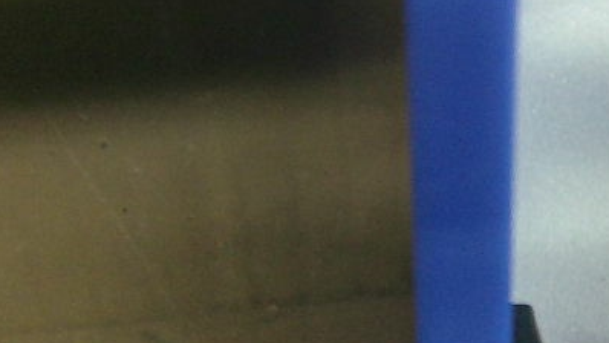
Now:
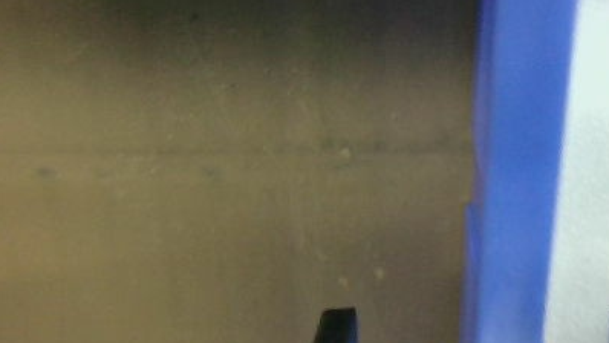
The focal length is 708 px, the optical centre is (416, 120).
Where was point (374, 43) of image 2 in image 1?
[291, 217]
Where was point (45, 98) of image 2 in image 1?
out of view
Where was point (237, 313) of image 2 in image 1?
out of view
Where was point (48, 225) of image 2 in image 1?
out of view
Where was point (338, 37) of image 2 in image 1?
[259, 215]
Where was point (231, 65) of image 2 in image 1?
[166, 246]
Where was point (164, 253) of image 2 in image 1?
out of view
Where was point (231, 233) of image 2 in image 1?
out of view
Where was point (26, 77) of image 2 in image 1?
out of view
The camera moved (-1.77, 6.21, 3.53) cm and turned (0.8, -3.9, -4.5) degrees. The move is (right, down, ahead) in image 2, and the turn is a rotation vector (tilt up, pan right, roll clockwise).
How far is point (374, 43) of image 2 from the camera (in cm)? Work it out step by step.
Same point in image 1: (291, 217)
Lens distortion: small
Without the rotation = (291, 217) rotated by (-0.8, 3.9, 4.5) degrees = (332, 218)
Disparity in y = 218 - 43 = 175 px
Pixels from centre = 218 - 120 = 98 px
Depth = (focal length * move down - pixels from centre * move ahead) / disparity = (708 * 6.21 - 98 * 3.53) / 175 = (4396.68 - 345.94) / 175 = 4050.74 / 175 = 23.1 cm
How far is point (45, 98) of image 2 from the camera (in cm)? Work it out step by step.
Same point in image 1: out of view, so can't triangulate
Depth by eye: about 23.5 cm
